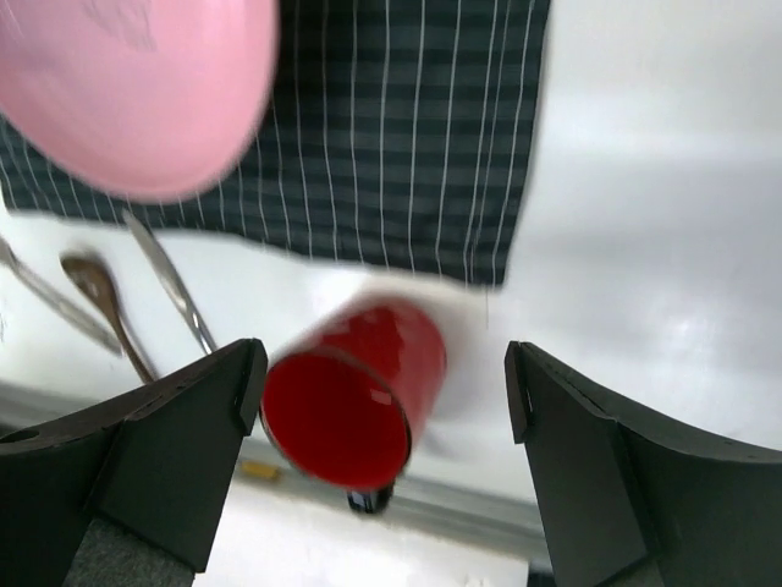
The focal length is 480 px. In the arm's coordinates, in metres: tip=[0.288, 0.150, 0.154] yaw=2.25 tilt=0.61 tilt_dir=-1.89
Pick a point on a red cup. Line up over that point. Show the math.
Red cup: pixel (348, 398)
Going straight down, the gripper lands at: (478, 244)
Error right in the picture: about -0.072 m
Error up in the picture: about -0.101 m
Picture right, in the arm's axes = (cos(yaw), sin(yaw)) = (cos(2.25), sin(2.25)) = (-0.628, 0.778)
Picture up, in the arm's axes = (-sin(yaw), cos(yaw)) = (-0.778, -0.628)
Move = error right * picture right + error up * picture up = -0.072 * (-0.628, 0.778) + (-0.101) * (-0.778, -0.628) = (0.124, 0.007) m
New position = tip + move = (0.288, 0.150) + (0.124, 0.007) = (0.412, 0.157) m
Distance to move = sqrt(0.124^2 + 0.007^2) = 0.124 m
Lined up before the move (within 0.02 m)? 0.124 >= 0.02, so no
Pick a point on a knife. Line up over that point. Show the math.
Knife: pixel (164, 268)
Going straight down, the gripper lands at: (478, 244)
Error right in the picture: about -0.237 m
Error up in the picture: about -0.042 m
Picture right, in the arm's axes = (cos(yaw), sin(yaw)) = (cos(2.25), sin(2.25)) = (-0.628, 0.778)
Picture up, in the arm's axes = (-sin(yaw), cos(yaw)) = (-0.778, -0.628)
Move = error right * picture right + error up * picture up = -0.237 * (-0.628, 0.778) + (-0.042) * (-0.778, -0.628) = (0.182, -0.158) m
New position = tip + move = (0.288, 0.150) + (0.182, -0.158) = (0.470, -0.008) m
Distance to move = sqrt(0.182^2 + (-0.158)^2) = 0.241 m
Lined up before the move (within 0.02 m)? 0.241 >= 0.02, so no
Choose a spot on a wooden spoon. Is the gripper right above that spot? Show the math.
Wooden spoon: pixel (88, 274)
Going straight down, the gripper lands at: (478, 244)
Error right in the picture: about -0.307 m
Error up in the picture: about -0.051 m
Picture right, in the arm's axes = (cos(yaw), sin(yaw)) = (cos(2.25), sin(2.25)) = (-0.628, 0.778)
Picture up, in the arm's axes = (-sin(yaw), cos(yaw)) = (-0.778, -0.628)
Move = error right * picture right + error up * picture up = -0.307 * (-0.628, 0.778) + (-0.051) * (-0.778, -0.628) = (0.232, -0.207) m
New position = tip + move = (0.288, 0.150) + (0.232, -0.207) = (0.520, -0.057) m
Distance to move = sqrt(0.232^2 + (-0.207)^2) = 0.311 m
Lined up (within 0.02 m)? 0.311 >= 0.02, so no
